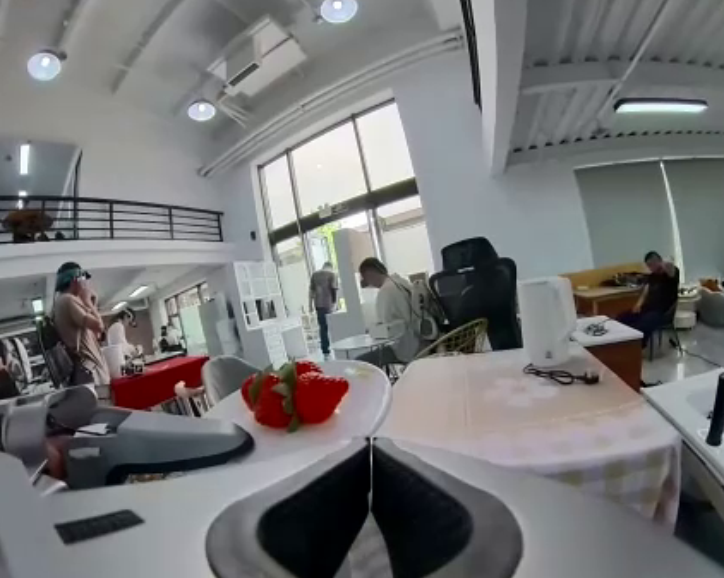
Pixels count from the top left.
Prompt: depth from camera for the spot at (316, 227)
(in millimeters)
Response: 5167

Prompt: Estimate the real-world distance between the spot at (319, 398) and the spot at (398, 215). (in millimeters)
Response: 4807

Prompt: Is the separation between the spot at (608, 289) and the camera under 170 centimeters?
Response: no

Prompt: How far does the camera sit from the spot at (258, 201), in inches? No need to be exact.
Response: 216

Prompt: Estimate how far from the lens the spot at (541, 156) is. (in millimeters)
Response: 3316

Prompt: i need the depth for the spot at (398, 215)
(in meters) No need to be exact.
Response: 4.68

